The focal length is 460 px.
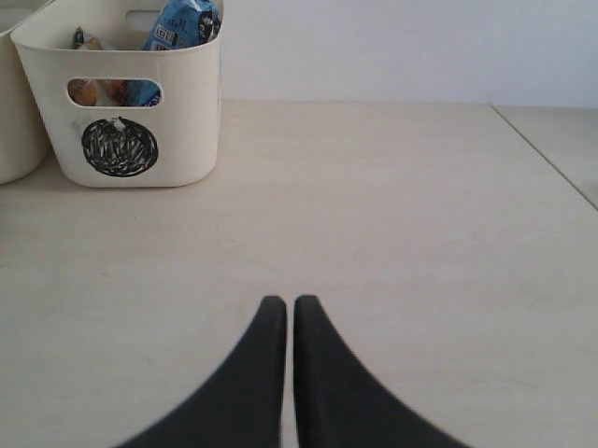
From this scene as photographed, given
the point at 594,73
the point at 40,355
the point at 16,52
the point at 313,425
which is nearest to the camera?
the point at 313,425

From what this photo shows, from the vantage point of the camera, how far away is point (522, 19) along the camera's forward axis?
24.31 inches

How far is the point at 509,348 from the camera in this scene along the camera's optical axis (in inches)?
13.13

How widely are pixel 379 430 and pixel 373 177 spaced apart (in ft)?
1.51

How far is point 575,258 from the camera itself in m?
0.42

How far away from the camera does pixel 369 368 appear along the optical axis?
315mm

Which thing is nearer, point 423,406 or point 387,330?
point 423,406

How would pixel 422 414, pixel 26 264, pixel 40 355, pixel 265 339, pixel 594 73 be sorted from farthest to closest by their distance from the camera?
pixel 594 73 → pixel 26 264 → pixel 40 355 → pixel 422 414 → pixel 265 339

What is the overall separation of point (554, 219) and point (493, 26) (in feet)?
0.98

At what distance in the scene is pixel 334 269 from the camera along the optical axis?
15.38 inches

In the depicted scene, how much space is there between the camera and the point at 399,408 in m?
0.07

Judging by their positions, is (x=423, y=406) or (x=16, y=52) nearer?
(x=423, y=406)

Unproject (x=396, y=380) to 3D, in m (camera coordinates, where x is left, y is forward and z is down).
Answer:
(-0.066, 0.308, 0.117)

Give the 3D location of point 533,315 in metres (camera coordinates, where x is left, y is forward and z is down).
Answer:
(-0.183, 0.359, 0.086)

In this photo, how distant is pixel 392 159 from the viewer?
55.0 centimetres

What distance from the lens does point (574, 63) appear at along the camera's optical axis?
2.167 feet

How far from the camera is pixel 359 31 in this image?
2.018 feet

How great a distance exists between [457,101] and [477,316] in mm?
420

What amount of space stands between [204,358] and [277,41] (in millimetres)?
444

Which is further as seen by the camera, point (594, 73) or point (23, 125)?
point (594, 73)

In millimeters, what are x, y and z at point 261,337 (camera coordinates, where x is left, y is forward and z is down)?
(7, 93, 27)

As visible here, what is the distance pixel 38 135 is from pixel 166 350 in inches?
11.34
